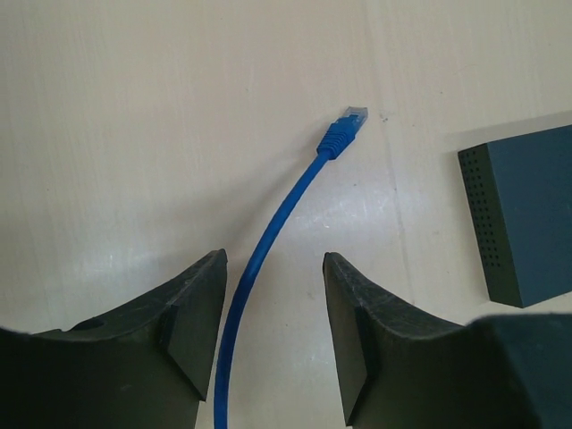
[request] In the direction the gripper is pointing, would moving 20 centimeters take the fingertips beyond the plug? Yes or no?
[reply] Yes
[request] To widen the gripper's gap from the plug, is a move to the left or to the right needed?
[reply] Left
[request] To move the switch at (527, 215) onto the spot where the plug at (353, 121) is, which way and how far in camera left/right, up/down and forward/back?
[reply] Left: 10.2 centimeters, up: 5.2 centimeters, back: 0.8 centimeters
